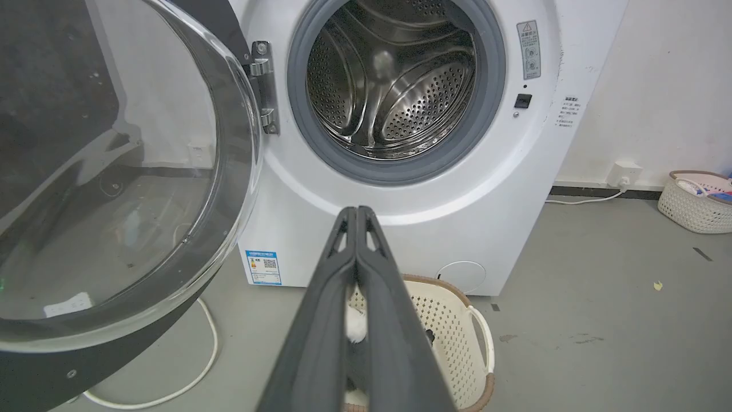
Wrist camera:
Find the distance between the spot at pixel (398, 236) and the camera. 57 centimetres
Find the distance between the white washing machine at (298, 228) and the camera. 57 centimetres
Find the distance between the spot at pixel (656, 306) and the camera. 68 centimetres
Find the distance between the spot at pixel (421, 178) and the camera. 52 centimetres
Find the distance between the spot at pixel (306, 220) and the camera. 55 centimetres
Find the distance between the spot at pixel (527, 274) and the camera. 77 centimetres
